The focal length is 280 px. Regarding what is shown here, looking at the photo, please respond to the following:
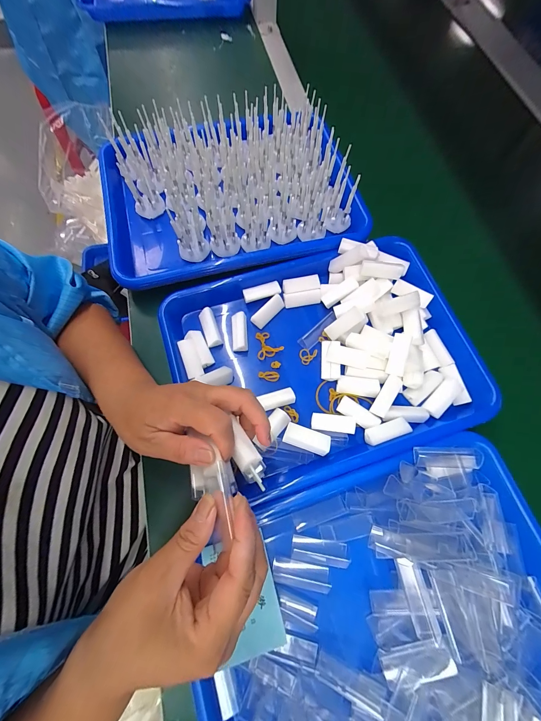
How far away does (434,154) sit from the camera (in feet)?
2.63

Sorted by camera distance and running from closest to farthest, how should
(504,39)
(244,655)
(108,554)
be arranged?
(244,655), (108,554), (504,39)

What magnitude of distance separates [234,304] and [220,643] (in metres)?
0.30

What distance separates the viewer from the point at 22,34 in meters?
0.73

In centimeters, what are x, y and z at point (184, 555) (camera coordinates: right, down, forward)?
(-5.2, 11.9, 17.1)

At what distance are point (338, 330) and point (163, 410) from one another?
0.21m

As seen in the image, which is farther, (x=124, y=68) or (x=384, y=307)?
(x=124, y=68)

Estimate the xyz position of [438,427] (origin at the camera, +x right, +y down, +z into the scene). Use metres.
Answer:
(0.178, 0.070, 0.297)

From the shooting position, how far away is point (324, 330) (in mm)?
335

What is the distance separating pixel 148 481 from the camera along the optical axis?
0.30 metres

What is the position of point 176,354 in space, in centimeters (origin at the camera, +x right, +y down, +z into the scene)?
(-10.7, -0.6, 32.0)

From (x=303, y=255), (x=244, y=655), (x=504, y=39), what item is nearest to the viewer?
(x=244, y=655)

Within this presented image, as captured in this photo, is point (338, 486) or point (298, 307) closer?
point (338, 486)

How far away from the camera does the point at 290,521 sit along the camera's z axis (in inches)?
11.13

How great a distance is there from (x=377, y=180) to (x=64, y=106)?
1023 mm

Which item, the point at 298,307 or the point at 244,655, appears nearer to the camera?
the point at 244,655

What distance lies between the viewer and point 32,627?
6.93 inches

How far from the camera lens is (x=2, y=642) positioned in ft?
0.52

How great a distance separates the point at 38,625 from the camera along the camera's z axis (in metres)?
0.18

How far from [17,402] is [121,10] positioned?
0.81m

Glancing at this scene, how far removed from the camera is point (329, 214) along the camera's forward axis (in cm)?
37.9

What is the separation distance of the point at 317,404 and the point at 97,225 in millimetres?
960

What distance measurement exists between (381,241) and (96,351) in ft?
1.19
